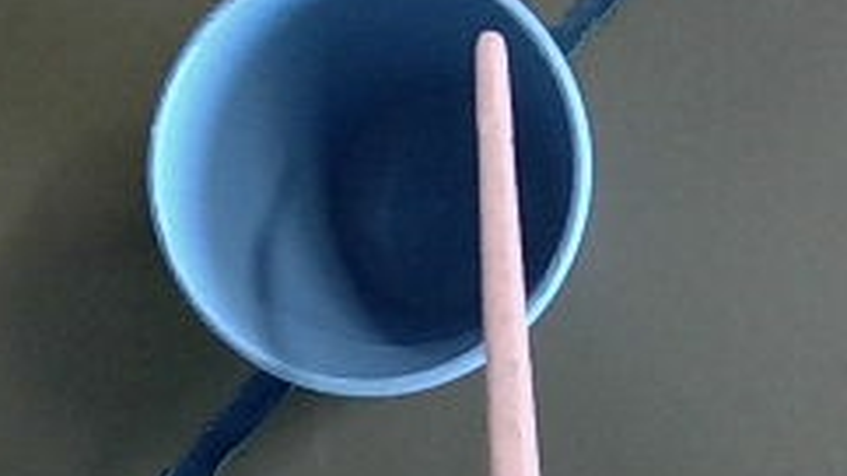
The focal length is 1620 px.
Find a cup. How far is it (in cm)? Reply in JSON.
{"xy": [313, 187], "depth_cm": 38.6}
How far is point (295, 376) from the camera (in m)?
0.30
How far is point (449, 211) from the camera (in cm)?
39.4
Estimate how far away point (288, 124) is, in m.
0.36
